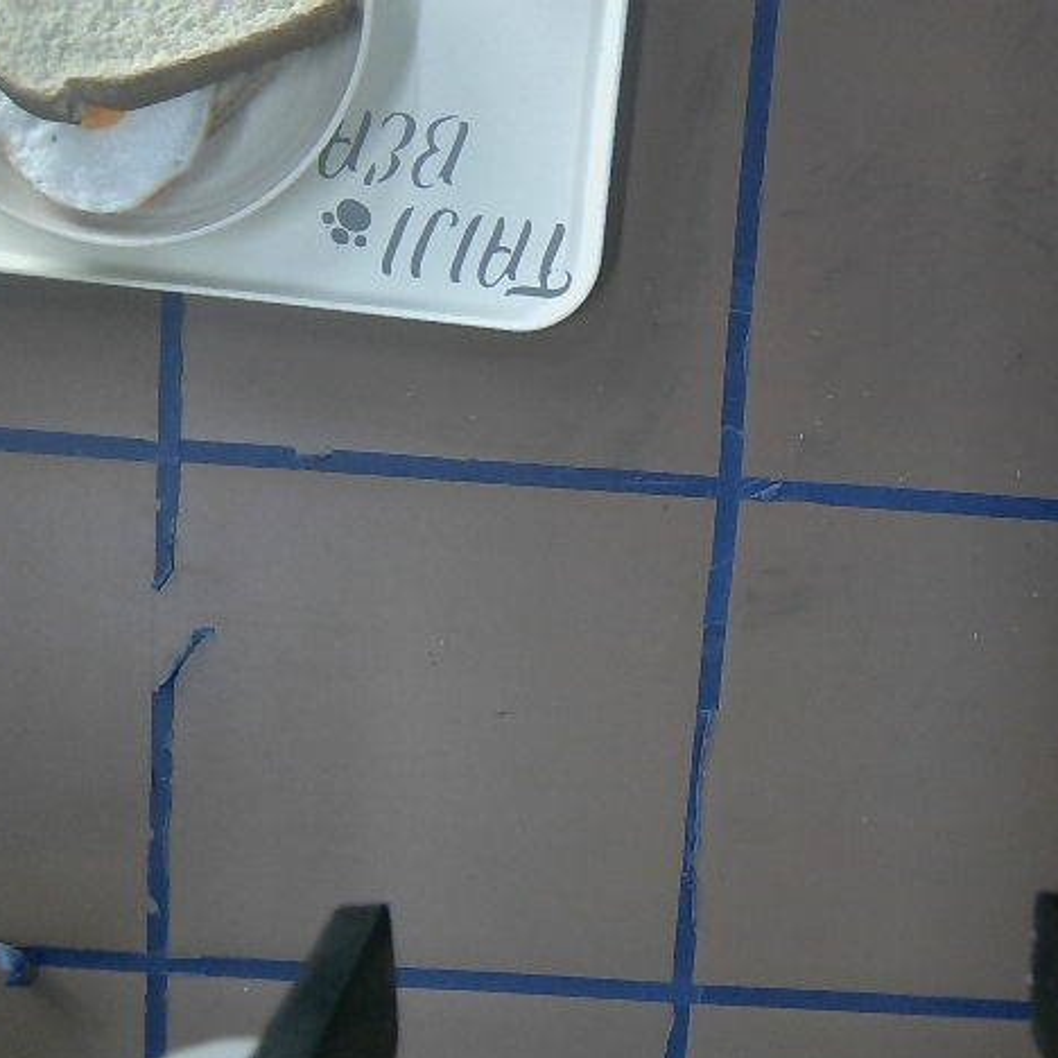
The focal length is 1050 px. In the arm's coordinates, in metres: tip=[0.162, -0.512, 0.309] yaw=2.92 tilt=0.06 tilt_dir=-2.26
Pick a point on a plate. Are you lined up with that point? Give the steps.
Plate: at (245, 168)
Where the gripper would land: (640, 629)
Offset right in the image ≈ -0.163 m
Offset up in the image ≈ 0.202 m
Image right, in the arm's axes = (cos(yaw), sin(yaw)) = (cos(2.92), sin(2.92)) = (-0.976, 0.220)
Image up, in the arm's axes = (-sin(yaw), cos(yaw)) = (-0.220, -0.976)
Move = offset right × image right + offset up × image up = -0.163 × (-0.976, 0.220) + 0.202 × (-0.220, -0.976) = (0.115, -0.233) m
Target = tip + move = (0.162, -0.512) + (0.115, -0.233) = (0.277, -0.745) m
Distance to move = √(0.115² + (-0.233)²) = 0.260 m
Lined up (within 0.02 m)? 0.260 ≥ 0.02, so no
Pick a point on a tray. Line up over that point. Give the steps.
Tray: at (451, 204)
Where the gripper would land: (640, 629)
Offset right in the image ≈ -0.078 m
Offset up in the image ≈ 0.185 m
Image right, in the arm's axes = (cos(yaw), sin(yaw)) = (cos(2.92), sin(2.92)) = (-0.976, 0.220)
Image up, in the arm's axes = (-sin(yaw), cos(yaw)) = (-0.220, -0.976)
Move = offset right × image right + offset up × image up = -0.078 × (-0.976, 0.220) + 0.185 × (-0.220, -0.976) = (0.035, -0.198) m
Target = tip + move = (0.162, -0.512) + (0.035, -0.198) = (0.197, -0.710) m
Distance to move = √(0.035² + (-0.198)²) = 0.201 m
Lined up before moving (within 0.02 m)? 0.201 ≥ 0.02, so no
